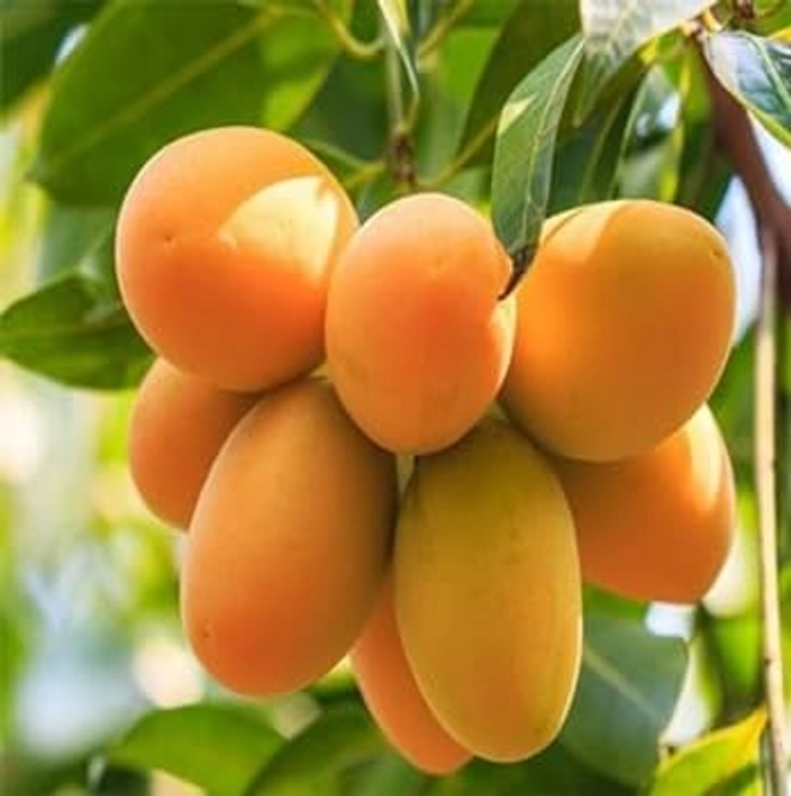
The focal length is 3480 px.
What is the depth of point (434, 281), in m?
0.733
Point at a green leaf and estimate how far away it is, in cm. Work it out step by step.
Position in the image: (529, 150)
Edge pixels: (508, 250), (569, 39)
Apparent size = sqrt((569 - 508)^2 + (250 - 39)^2) = 220 px
Physical size: about 4.7 cm
Distance from the camera = focal length * physical size / apparent size = 3480 * 4.7 / 220 = 74.3 cm
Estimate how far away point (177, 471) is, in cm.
80.2
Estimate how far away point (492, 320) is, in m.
0.736
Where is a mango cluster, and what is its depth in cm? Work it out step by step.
Position in the image: (416, 405)
Edge pixels: (121, 264), (702, 591)
Apparent size = sqrt((702 - 121)^2 + (591 - 264)^2) = 667 px
Physical size: about 14.5 cm
Distance from the camera = focal length * physical size / apparent size = 3480 * 14.5 / 667 = 75.7 cm
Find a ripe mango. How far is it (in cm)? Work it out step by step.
Position in the image: (490, 593)
Edge pixels: (476, 425), (504, 760)
Apparent size = sqrt((504 - 476)^2 + (760 - 425)^2) = 336 px
Physical size: about 7.2 cm
Distance from the camera = focal length * physical size / apparent size = 3480 * 7.2 / 336 = 74.6 cm
